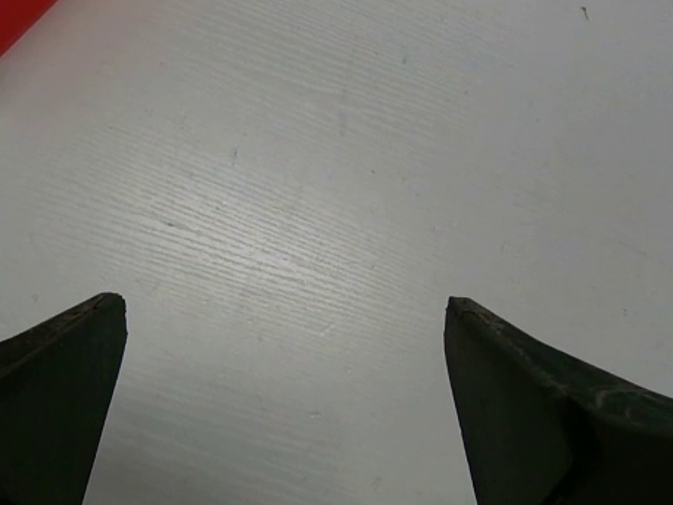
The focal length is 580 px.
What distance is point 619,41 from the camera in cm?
39.7

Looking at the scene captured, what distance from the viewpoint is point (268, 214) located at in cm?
31.0

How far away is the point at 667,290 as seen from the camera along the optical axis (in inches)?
14.88

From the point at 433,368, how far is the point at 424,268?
5.6cm

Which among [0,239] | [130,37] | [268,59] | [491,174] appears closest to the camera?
[0,239]

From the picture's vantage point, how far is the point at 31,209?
27.6 centimetres

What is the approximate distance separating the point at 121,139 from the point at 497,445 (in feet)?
0.822

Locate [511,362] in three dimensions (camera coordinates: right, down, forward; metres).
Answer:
(0.030, 0.019, 0.101)

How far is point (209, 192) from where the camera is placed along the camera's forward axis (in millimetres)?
303

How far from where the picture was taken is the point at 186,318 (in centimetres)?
29.0

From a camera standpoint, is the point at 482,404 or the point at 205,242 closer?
the point at 482,404

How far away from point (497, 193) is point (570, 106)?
3.29 inches

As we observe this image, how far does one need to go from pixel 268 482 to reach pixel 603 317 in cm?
22.2

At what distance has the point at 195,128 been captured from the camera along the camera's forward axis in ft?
1.002

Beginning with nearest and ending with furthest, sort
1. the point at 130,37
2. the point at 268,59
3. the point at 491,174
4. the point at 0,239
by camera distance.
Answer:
1. the point at 0,239
2. the point at 130,37
3. the point at 268,59
4. the point at 491,174

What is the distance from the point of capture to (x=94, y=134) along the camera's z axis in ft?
0.951

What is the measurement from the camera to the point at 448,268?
1.102 feet

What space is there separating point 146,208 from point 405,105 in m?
0.161

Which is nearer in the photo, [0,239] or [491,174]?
[0,239]

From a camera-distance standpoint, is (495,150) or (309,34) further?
(495,150)

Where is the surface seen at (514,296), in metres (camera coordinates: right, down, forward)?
(0.104, 0.026, 0.346)

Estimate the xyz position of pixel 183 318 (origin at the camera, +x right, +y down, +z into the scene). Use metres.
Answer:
(-0.078, 0.034, 0.290)

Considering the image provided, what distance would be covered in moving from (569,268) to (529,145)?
80 millimetres
